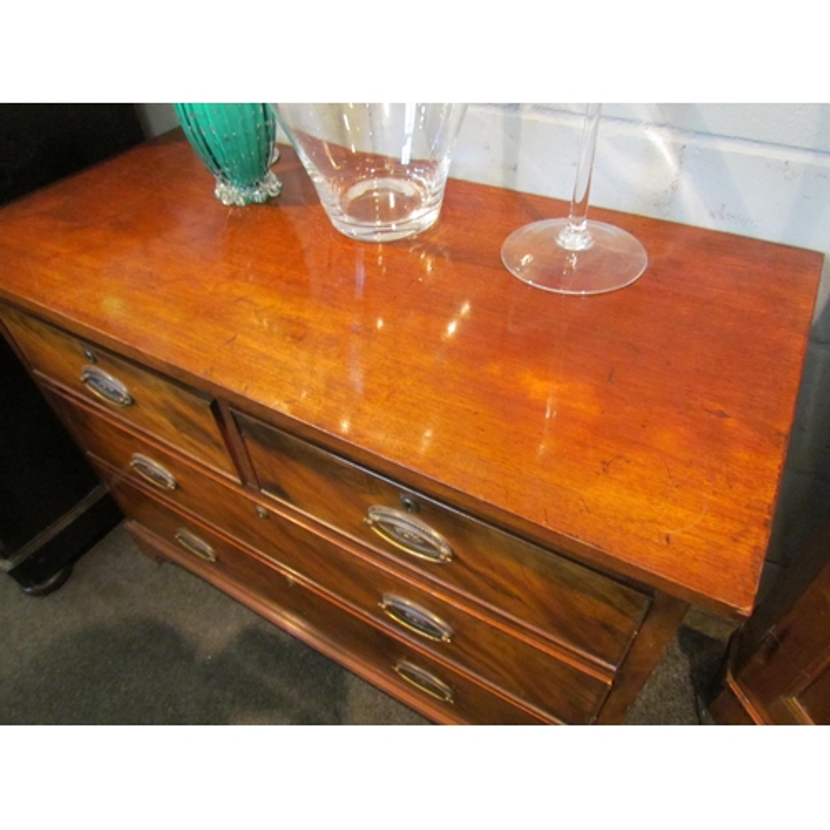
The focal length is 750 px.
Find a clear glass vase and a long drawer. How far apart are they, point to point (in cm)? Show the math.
Clear glass vase: pixel (375, 161), depth ≈ 96.0 cm
Long drawer: pixel (371, 586), depth ≈ 87.8 cm
Offset in the image plane ≈ 52.8 cm
Depth offset = 96.0 - 87.8 = 8.2 cm
Total distance = sqrt(offset in the image plane^2 + depth offset^2) = sqrt(52.8^2 + 8.2^2) = 53.4 cm
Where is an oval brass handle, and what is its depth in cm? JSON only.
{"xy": [409, 533], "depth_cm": 73.6}
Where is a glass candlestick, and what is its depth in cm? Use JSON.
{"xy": [576, 239], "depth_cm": 83.4}
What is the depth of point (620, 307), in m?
0.757
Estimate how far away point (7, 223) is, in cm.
91.9
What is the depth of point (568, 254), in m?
0.825
